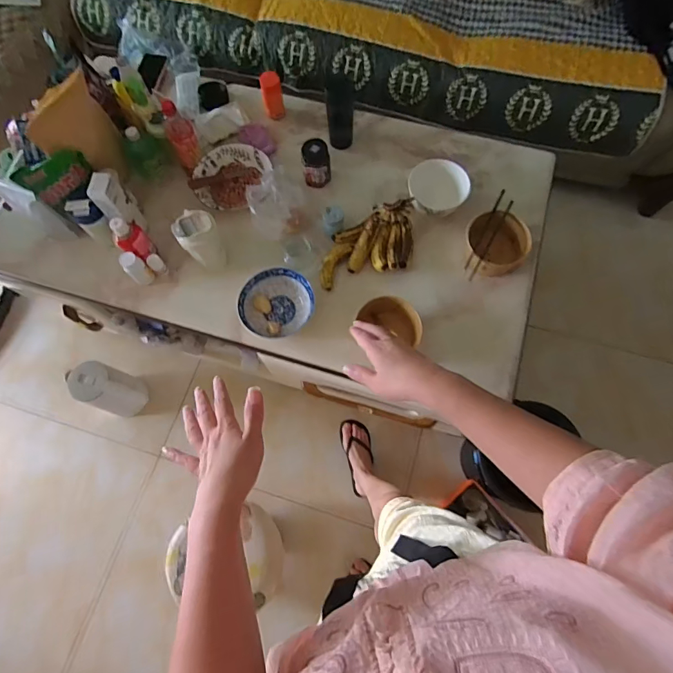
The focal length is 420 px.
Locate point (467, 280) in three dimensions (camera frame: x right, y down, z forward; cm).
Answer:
(27.8, -11.8, 89.0)

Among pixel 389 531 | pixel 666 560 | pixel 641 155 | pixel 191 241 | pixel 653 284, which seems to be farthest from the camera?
pixel 653 284

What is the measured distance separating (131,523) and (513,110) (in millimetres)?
1623

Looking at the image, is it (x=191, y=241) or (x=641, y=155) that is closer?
(x=191, y=241)

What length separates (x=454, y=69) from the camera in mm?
1171

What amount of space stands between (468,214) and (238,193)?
0.553 m

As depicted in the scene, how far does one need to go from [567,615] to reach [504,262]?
2.588ft

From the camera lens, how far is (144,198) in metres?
1.050

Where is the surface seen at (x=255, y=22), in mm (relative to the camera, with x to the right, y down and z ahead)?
(-245, -951, 1270)

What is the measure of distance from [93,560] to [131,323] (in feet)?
2.292

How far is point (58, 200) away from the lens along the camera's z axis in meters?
0.932

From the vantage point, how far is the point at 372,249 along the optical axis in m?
0.964

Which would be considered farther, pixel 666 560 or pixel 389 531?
pixel 389 531

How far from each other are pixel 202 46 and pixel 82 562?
1584mm

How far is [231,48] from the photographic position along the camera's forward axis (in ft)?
4.285

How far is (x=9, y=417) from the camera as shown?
134.4 cm

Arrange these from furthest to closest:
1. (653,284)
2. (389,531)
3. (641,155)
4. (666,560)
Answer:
1. (653,284)
2. (641,155)
3. (389,531)
4. (666,560)

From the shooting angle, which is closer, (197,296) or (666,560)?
(666,560)

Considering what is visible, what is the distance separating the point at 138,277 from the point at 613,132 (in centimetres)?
127.4

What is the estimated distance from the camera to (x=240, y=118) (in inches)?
42.33

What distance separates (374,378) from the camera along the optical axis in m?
0.486

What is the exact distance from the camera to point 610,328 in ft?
4.433

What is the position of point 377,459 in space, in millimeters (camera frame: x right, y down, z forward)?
(133, 401, 1363)
